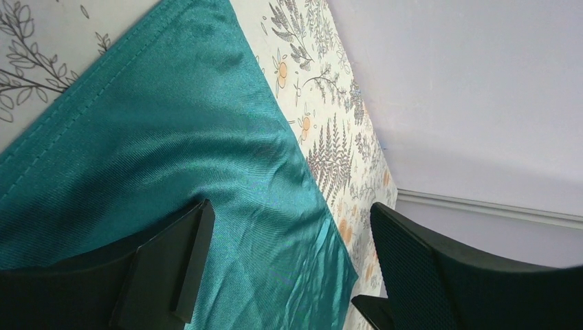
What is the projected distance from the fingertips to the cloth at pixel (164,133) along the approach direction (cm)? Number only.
1.0
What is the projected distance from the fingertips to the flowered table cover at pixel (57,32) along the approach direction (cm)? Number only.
0.6
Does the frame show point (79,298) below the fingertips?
yes
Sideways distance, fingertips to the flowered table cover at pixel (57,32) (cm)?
6.8 left
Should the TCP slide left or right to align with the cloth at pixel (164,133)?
left
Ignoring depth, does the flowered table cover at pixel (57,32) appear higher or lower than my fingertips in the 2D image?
higher
